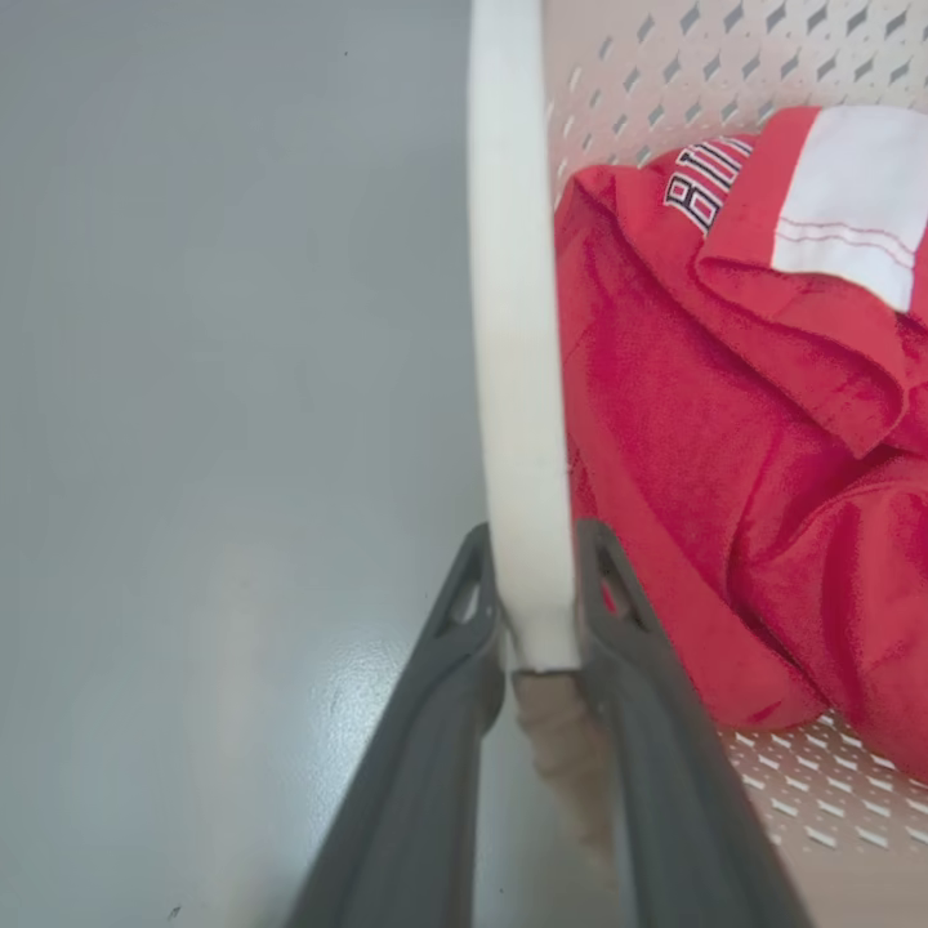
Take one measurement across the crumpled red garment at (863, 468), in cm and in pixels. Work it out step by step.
True size ~ 17.7 cm
Endpoints: (834, 110), (888, 759)
Apparent size = sqrt((888 - 834)**2 + (759 - 110)**2) = 651 px
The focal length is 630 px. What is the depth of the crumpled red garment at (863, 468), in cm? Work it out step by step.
Depth = focal length * true size / apparent size = 630 * 17.7 / 651 = 17.1 cm
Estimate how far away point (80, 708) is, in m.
0.192
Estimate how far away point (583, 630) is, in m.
0.078
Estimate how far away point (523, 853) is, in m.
0.193
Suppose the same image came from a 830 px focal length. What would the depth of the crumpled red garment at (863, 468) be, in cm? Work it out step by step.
Depth = focal length * true size / apparent size = 830 * 17.7 / 651 = 22.6 cm
